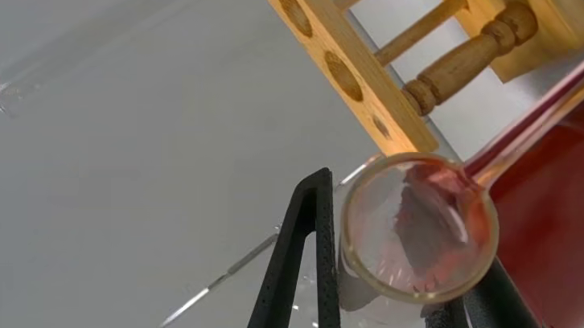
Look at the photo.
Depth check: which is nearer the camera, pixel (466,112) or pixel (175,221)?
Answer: It looks like pixel (466,112) is nearer.
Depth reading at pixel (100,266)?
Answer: About 15.4 in from the camera.
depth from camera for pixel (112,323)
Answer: It's 15.4 in away.
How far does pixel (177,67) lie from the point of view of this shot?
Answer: 15.7 in, roughly.
